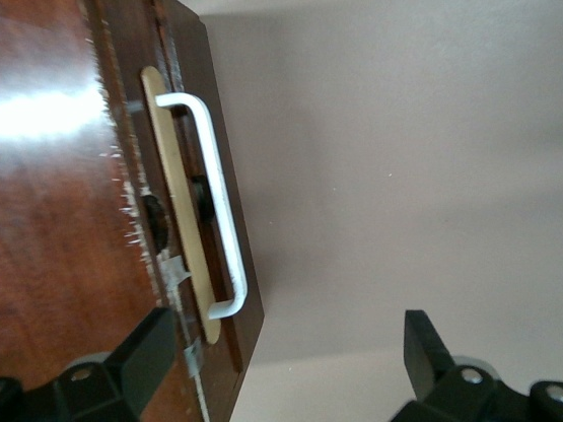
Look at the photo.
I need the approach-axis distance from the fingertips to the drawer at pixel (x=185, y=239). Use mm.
Approximately 108 mm.
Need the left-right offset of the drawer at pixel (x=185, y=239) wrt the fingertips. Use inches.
Left 3.1 in.
